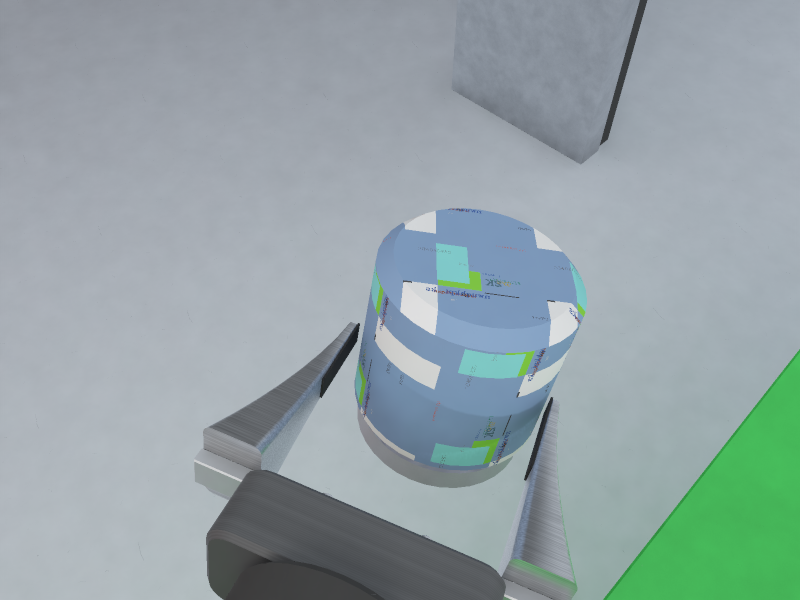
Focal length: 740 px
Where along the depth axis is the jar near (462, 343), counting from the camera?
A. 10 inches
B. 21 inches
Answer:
A.
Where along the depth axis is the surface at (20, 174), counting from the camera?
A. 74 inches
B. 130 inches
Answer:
A.
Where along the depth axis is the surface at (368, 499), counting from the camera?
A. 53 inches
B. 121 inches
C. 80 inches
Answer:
A.
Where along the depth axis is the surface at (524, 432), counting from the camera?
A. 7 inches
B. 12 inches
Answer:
B.
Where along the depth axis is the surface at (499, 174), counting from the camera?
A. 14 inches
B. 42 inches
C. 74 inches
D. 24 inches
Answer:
C.
